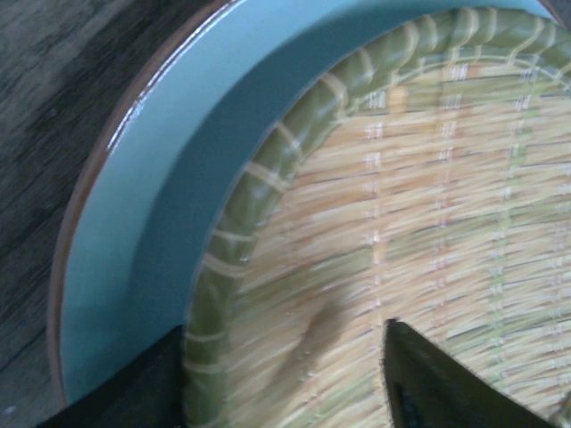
Give me the depth of the spot at pixel (2, 166). (Unit: cm) Tell me briefly. -> About 8.1 centimetres.
What is the Euclidean distance between the spot at pixel (2, 166) and the spot at pixel (393, 126)? (Unit: cm) Tell me briefly. -> ~9.5 centimetres
From the camera's viewpoint, is the spot at pixel (307, 399) closer in than the spot at pixel (316, 125)? Reply YES or NO. -> NO
What's the depth to the spot at pixel (456, 329)? (Unit: cm) Tell me briefly. -> It's 11.9 centimetres away.
How much distance separates the camera from the spot at pixel (317, 264)? (Unit: cm) Tell me briefly. -> Depth: 9.2 centimetres.
I'd like the distance from the camera to the spot at pixel (393, 126). (Unit: cm) Tell me briefly. -> I'd estimate 9.0 centimetres.
How far is the spot at pixel (370, 195) from where the picture was taken? (Unit: cm) Tell me briefly. -> 9.4 centimetres, roughly.
